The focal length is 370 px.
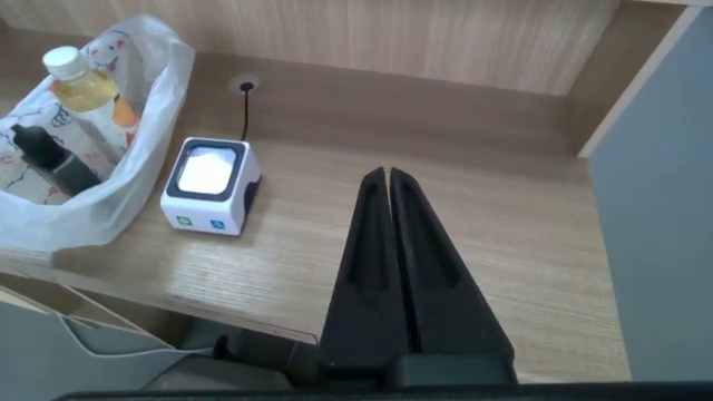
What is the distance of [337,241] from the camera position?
45.5 cm

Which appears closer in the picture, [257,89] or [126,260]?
[126,260]

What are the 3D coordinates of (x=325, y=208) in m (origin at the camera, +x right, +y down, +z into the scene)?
(-0.040, 0.014, 0.484)

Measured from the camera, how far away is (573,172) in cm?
53.2

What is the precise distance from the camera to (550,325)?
39.8cm

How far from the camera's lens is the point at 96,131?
0.463 meters

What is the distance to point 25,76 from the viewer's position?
64.8 cm

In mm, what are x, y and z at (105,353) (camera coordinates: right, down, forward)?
(-705, 436, 1011)

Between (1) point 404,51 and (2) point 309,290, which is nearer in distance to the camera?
(2) point 309,290

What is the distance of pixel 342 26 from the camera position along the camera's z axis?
0.584 metres

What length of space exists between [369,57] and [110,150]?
0.416 metres

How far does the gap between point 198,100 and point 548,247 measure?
57.9cm

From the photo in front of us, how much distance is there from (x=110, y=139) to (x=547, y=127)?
64.5 cm

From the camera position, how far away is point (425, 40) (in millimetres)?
573

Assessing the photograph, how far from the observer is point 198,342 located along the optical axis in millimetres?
1034

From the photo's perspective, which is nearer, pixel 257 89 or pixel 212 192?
pixel 212 192

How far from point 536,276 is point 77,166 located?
1.861 ft
